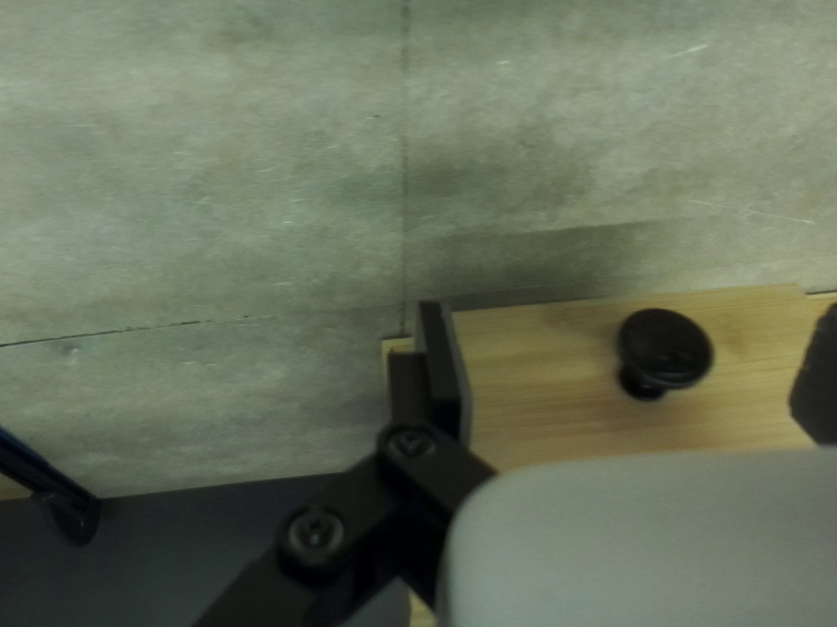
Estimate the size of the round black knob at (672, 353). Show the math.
Real size ≈ 3.0 cm
Edge pixels: (620, 355), (713, 352)
Size in pixels = sqrt((713 - 620)^2 + (355 - 352)^2) = 93 px
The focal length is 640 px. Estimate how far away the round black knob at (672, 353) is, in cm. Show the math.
Distance = focal length * real size / size in pixels = 640 * 3.0 / 93 = 20.6 cm
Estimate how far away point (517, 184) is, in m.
0.305
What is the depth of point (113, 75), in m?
0.234
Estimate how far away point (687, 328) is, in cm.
21.5
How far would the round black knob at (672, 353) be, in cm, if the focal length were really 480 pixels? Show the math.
Distance = focal length * real size / size in pixels = 480 * 3.0 / 93 = 15.5 cm
